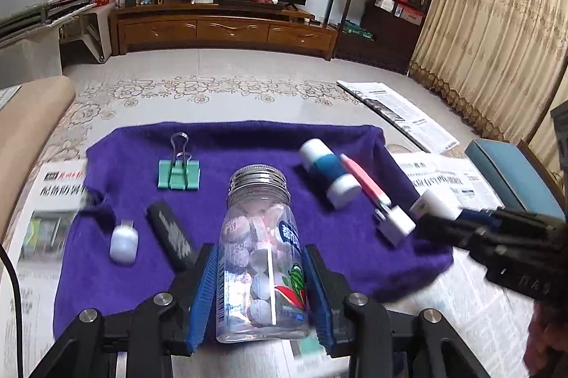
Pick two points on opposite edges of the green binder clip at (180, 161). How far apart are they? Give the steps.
Physical size: about 4.0 cm
Opposite edges: (159, 160), (199, 162)
Size in the image = sqrt((199 - 159)^2 + (162 - 160)^2) = 40 px
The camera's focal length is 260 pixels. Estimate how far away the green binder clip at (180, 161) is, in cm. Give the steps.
Distance = focal length * physical size / size in the image = 260 * 4.0 / 40 = 26.0 cm
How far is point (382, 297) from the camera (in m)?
0.178
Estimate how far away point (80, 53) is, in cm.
144.4
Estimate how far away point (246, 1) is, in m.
1.538
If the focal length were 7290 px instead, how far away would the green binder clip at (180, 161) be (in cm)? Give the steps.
Distance = focal length * physical size / size in the image = 7290 * 4.0 / 40 = 729.0 cm
